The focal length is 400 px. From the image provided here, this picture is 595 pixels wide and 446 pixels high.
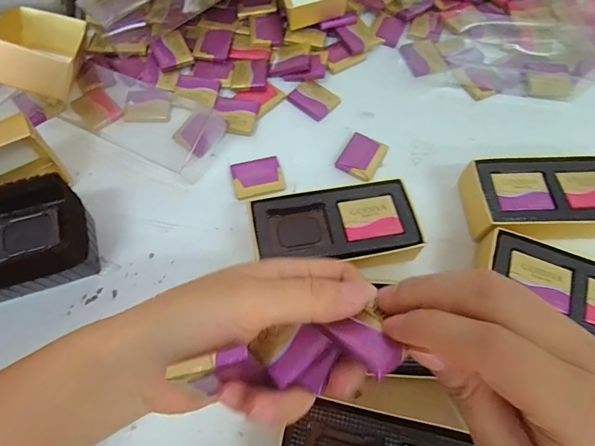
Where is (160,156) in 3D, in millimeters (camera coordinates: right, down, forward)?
(-114, -55, 330)

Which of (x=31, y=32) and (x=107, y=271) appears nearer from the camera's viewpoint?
(x=107, y=271)

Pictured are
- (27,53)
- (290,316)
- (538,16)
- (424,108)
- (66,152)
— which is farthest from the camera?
(538,16)

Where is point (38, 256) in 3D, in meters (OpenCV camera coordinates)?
(-0.165, 0.021, 0.252)

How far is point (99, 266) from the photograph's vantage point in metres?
0.288

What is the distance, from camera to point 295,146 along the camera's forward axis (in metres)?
0.342

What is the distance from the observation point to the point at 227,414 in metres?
0.250

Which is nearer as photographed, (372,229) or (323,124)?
(372,229)

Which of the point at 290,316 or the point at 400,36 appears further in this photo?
the point at 400,36

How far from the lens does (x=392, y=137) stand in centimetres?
35.1

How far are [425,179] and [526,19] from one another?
0.714 ft

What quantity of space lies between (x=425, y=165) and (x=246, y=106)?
6.45 inches

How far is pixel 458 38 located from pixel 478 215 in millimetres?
210

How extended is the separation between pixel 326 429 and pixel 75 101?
0.336 m

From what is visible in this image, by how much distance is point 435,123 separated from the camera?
360 millimetres

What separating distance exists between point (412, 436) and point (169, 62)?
0.350 meters

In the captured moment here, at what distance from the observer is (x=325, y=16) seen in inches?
15.12

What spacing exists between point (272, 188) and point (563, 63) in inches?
11.96

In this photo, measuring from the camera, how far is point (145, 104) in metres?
0.353

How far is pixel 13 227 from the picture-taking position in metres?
0.260

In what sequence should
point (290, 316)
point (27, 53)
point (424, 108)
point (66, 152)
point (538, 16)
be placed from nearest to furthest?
1. point (290, 316)
2. point (27, 53)
3. point (66, 152)
4. point (424, 108)
5. point (538, 16)

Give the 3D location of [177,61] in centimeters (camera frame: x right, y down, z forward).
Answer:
(-11.1, -15.0, 36.8)

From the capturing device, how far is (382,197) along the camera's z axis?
291 millimetres
